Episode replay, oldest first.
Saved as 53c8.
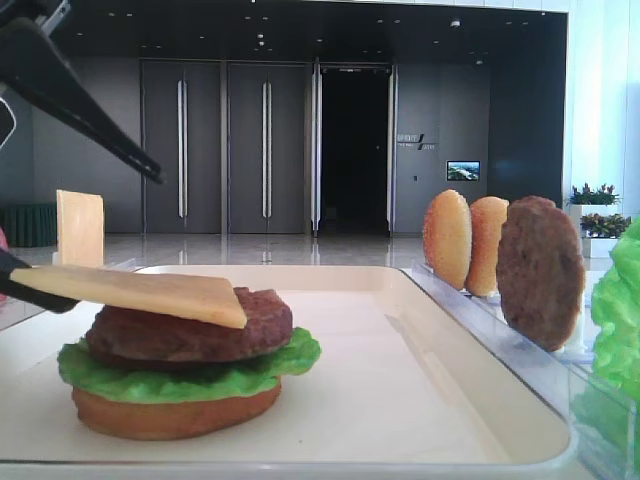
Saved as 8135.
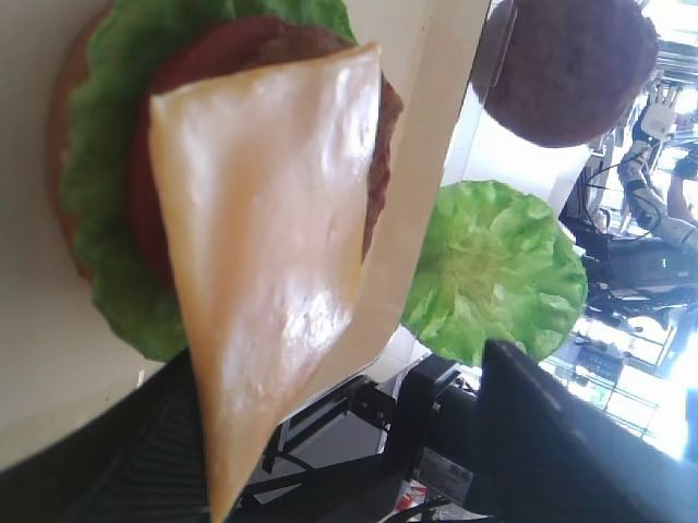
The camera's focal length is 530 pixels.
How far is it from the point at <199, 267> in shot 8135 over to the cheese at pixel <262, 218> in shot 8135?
Straight line: 0.02 metres.
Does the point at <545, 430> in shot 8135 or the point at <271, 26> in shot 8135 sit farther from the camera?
The point at <271, 26> in shot 8135 is more distant.
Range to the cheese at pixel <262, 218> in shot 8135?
It's about 0.10 metres away.
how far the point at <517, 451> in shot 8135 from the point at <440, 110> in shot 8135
My estimate is 0.20 metres.
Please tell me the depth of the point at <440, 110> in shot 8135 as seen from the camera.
0.26 metres, roughly.
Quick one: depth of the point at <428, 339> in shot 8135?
0.35 metres.
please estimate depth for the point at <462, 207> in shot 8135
Around 0.32 metres.
